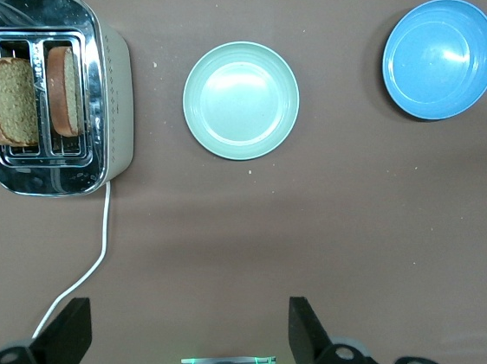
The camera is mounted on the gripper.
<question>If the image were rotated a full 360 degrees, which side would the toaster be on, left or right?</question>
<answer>left</answer>
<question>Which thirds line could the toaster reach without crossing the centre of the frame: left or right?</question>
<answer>left</answer>
